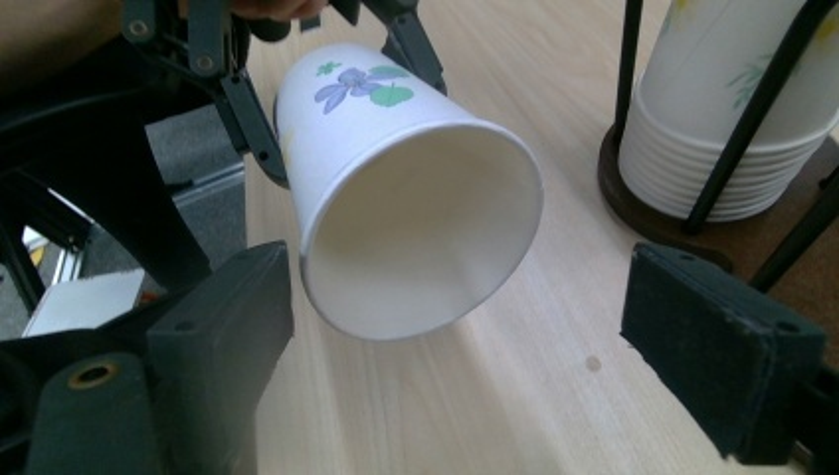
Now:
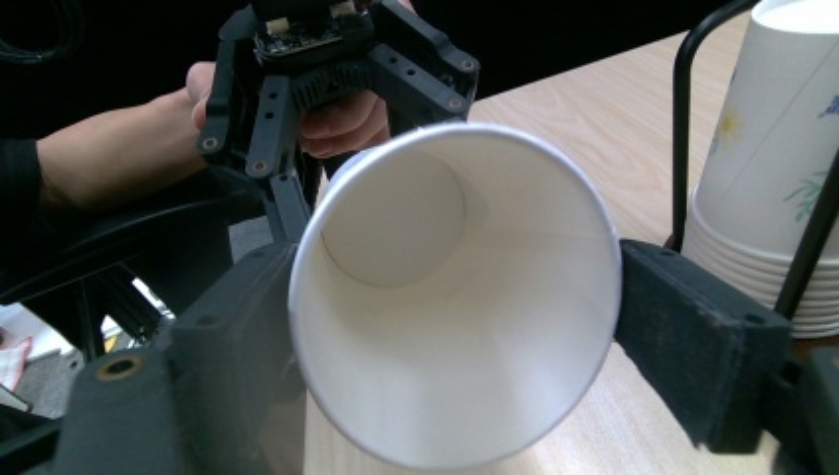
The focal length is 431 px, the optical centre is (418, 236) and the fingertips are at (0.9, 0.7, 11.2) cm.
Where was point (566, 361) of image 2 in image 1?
[503, 259]
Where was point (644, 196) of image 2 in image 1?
[590, 84]
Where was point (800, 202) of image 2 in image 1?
[741, 88]
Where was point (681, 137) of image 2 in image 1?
[633, 17]
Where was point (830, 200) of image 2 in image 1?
[770, 85]
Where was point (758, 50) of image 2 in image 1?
out of view
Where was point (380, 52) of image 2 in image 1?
out of view
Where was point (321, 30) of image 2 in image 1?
out of view
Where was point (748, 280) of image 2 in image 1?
[680, 169]
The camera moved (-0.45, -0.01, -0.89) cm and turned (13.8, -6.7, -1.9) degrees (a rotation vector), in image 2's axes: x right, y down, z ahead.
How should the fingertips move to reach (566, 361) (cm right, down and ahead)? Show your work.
Match in image 1: (503, 259)
Lens distortion: small
Without the rotation = (503, 259) rotated by (-13.8, 6.7, 1.9) degrees = (560, 373)
Parallax in y = 373 − 361 = 12 px
Pixels from centre = 373 − 236 = 137 px
Depth = (focal length × move down − pixels from centre × move ahead) ÷ parallax = (431 × (-0.01) − 137 × (-0.89)) ÷ 12 = (-4.31 − (-121.93)) ÷ 12 = 117.62 ÷ 12 = 9.8 cm
Right of the camera = (x − centre x) × depth ÷ focal length = (566 − 418) × 9.8 ÷ 431 = 3.4 cm
Down from the camera = (y − centre y) × depth ÷ focal length = (361 − 236) × 9.8 ÷ 431 = 2.8 cm
From the fingertips = (right, down, depth) − fingertips = (3.4, 2.8, 9.8) − (0.9, 0.7, 11.2) = (2.5, 2.1, -1.4) cm
Between the fingers? maybe
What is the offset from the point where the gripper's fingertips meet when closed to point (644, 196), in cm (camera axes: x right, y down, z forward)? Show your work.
Match in image 1: (590, 84)
Lens distortion: small
Without the rotation = (590, 84) rotated by (-13.8, 6.7, 1.9) degrees = (644, 195)
Parallax in y = 195 − 196 = -1 px, too small to triangulate
Depth by eye ≈ 28.8 cm
Right of the camera = (x − centre x) × depth ÷ focal length = (644 − 418) × 28.8 ÷ 431 = 15.1 cm
Down from the camera = (y − centre y) × depth ÷ focal length = (196 − 236) × 28.8 ÷ 431 = -2.7 cm
From the fingertips = (right, down, depth) − fingertips = (15.1, -2.7, 28.8) − (0.9, 0.7, 11.2) = (14.2, -3.4, 17.6) cm
Between the fingers? no
